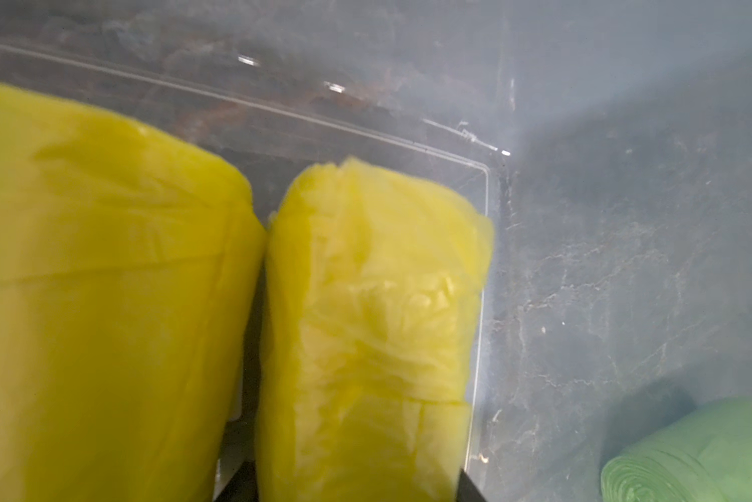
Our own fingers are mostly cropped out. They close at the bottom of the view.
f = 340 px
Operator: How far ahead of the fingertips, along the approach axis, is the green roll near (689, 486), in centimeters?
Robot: 4.7 cm
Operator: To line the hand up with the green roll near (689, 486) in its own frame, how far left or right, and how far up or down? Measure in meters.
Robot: right by 0.175 m and down by 0.069 m
